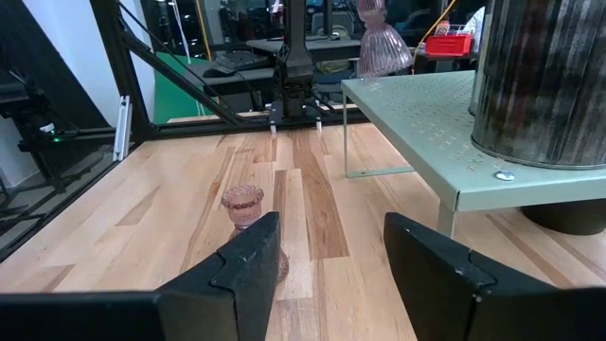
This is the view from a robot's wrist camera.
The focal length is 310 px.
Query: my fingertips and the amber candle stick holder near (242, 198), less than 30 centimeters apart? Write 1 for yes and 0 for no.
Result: 1
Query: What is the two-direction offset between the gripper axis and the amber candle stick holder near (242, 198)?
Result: left by 7.1 centimeters, down by 6.5 centimeters
